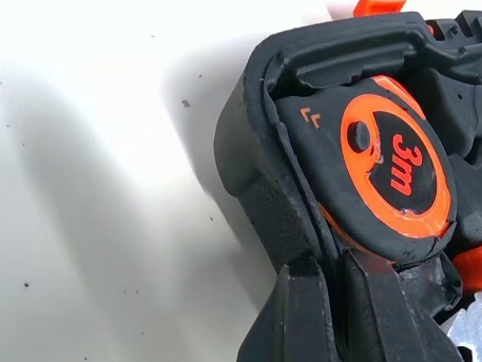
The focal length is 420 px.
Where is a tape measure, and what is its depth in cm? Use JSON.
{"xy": [366, 146], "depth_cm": 10.9}
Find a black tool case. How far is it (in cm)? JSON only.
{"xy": [314, 339], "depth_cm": 6.6}
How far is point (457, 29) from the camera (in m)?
0.163
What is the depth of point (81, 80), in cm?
11.6
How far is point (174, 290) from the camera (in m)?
0.111
